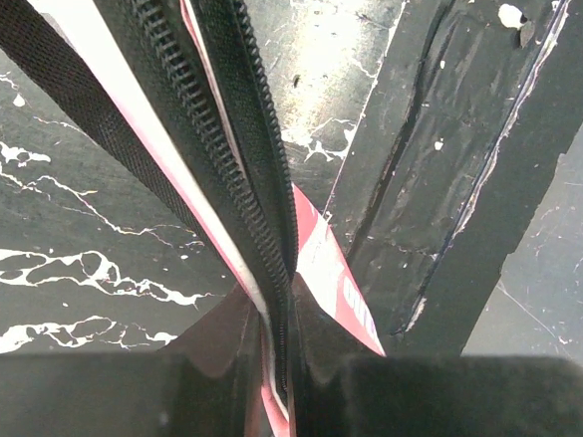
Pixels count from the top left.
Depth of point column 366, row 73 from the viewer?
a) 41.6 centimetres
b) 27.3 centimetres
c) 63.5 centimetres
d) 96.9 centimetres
b
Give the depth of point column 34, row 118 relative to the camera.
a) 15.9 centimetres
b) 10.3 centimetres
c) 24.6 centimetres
c
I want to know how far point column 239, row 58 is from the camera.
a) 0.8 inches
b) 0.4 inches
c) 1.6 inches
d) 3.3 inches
d
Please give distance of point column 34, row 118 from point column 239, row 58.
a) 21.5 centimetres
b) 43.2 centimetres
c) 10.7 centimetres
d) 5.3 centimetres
a
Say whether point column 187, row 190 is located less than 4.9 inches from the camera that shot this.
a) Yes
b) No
a
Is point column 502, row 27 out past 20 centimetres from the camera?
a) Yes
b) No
a
